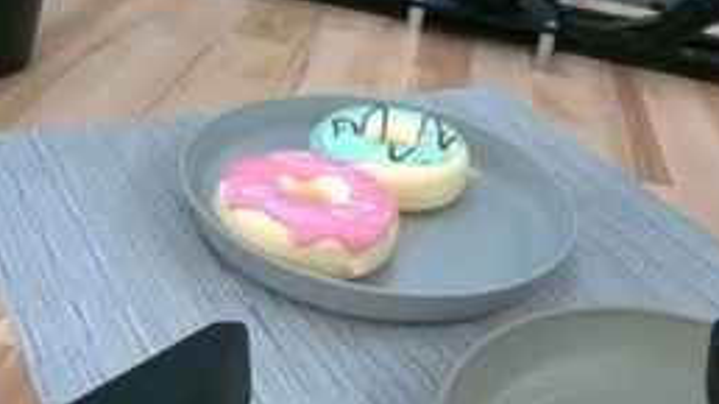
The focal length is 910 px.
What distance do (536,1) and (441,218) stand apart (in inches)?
13.33

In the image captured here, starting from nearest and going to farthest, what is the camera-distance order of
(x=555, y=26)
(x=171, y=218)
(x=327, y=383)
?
(x=327, y=383), (x=171, y=218), (x=555, y=26)

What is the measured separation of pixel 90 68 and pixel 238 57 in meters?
0.100

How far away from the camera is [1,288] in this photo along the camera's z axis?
36.8 centimetres

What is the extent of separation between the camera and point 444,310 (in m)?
0.375

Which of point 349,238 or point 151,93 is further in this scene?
point 151,93

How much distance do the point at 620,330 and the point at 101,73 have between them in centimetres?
35.3

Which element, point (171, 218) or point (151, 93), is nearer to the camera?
point (171, 218)

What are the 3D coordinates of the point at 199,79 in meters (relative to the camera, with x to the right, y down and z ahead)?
(-0.100, -0.077, 0.575)

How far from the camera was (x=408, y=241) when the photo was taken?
0.436m

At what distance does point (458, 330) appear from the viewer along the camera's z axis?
1.260ft

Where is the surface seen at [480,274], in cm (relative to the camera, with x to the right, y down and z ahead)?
(5.7, 3.4, 42.0)

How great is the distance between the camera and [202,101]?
0.546 metres

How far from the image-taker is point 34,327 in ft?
1.149

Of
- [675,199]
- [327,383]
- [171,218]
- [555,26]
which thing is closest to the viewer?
[327,383]

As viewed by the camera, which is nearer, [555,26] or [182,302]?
[182,302]

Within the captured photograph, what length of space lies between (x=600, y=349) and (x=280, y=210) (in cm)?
14.4

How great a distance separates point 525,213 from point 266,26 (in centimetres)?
29.4

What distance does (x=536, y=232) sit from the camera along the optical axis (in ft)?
1.493

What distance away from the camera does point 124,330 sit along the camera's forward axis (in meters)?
0.356

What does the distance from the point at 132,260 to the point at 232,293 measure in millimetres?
48

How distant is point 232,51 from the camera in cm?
62.6

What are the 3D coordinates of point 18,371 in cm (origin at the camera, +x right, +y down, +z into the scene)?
(-12.2, 6.1, 32.8)
